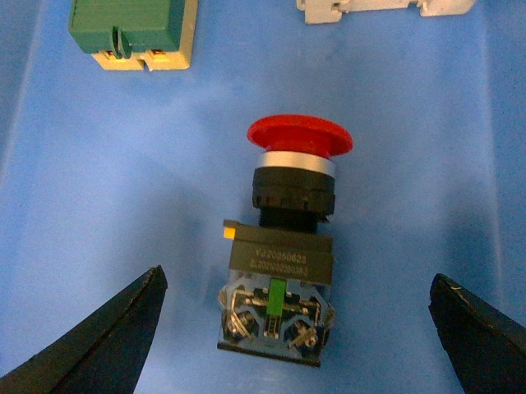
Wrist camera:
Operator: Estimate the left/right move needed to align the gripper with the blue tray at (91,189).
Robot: 8.7 centimeters left.
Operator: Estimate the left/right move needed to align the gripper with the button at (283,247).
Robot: 0.2 centimeters left.
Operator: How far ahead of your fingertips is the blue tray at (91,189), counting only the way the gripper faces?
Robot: 5.5 centimeters.
